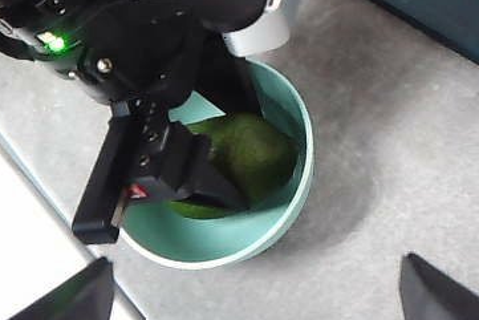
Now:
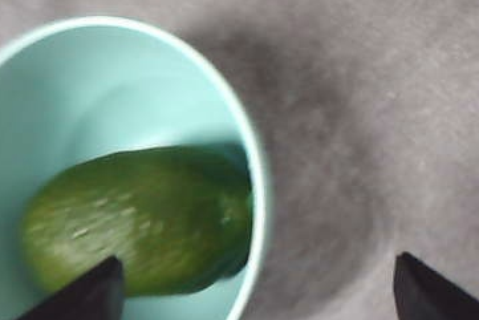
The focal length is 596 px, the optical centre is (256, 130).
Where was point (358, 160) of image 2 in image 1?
[360, 148]
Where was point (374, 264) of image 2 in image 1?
[375, 207]
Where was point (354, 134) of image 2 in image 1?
[357, 133]
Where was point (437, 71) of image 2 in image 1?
[403, 94]
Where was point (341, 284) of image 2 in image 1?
[355, 222]
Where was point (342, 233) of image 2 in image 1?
[354, 190]
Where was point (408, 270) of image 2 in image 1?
on the gripper
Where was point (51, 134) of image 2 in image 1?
hidden
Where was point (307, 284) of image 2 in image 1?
[333, 225]
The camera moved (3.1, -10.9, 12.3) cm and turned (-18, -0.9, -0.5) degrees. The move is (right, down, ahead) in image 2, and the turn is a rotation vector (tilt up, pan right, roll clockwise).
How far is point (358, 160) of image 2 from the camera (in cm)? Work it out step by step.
Same point in image 1: (360, 148)
Lens distortion: small
With the camera's turn undone = (360, 148) rotated by (18, 0.9, 0.5) degrees = (375, -43)
Parallax in y = -43 - 160 = -203 px
Pixels from centre = -43 - 130 = -173 px
Depth = (focal length · move down - pixels from centre · move ahead) / parallax = (596 · (-10.9) - (-173) · 12.3) / (-203) = (-6496.4 - (-2127.9)) / (-203) = -4368.5 / (-203) = 21.5 cm
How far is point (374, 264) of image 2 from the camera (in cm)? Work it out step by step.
Same point in image 1: (375, 207)
Lens distortion: small
With the camera's turn undone = (375, 207) rotated by (18, 0.9, 0.5) degrees = (386, 19)
Parallax in y = 19 - 264 = -245 px
Pixels from centre = 19 - 130 = -111 px
Depth = (focal length · move down - pixels from centre · move ahead) / parallax = (596 · (-10.9) - (-111) · 12.3) / (-245) = (-6496.4 - (-1365.3)) / (-245) = -5131.1 / (-245) = 20.9 cm
